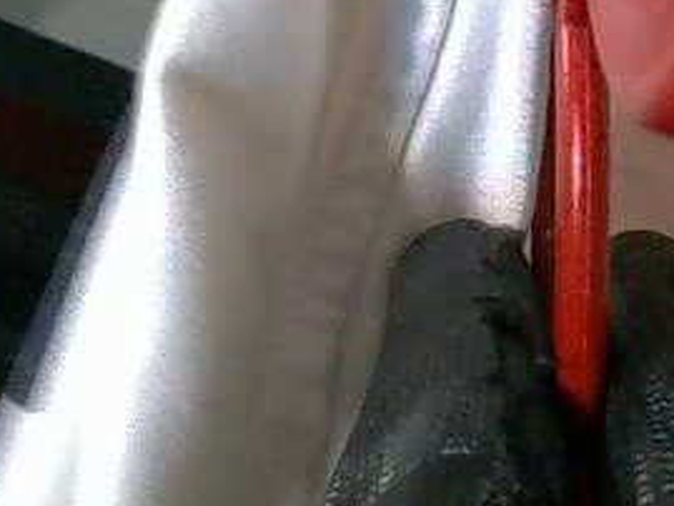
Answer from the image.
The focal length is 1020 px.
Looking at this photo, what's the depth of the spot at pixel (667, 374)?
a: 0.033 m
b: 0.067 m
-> b
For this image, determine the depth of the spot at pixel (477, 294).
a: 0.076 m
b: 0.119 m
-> a
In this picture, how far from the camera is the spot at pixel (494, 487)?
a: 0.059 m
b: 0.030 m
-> a
